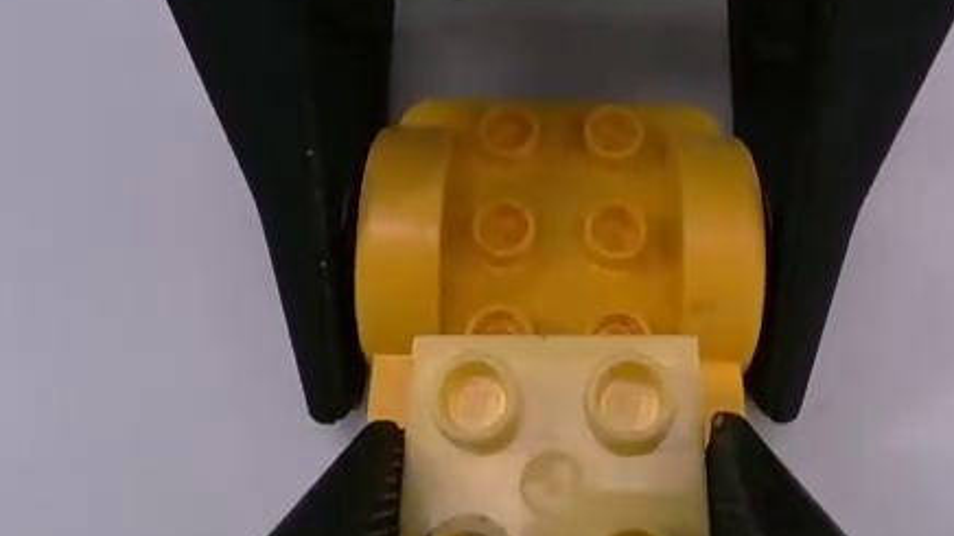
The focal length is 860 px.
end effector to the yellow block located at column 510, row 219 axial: 0.03 metres.
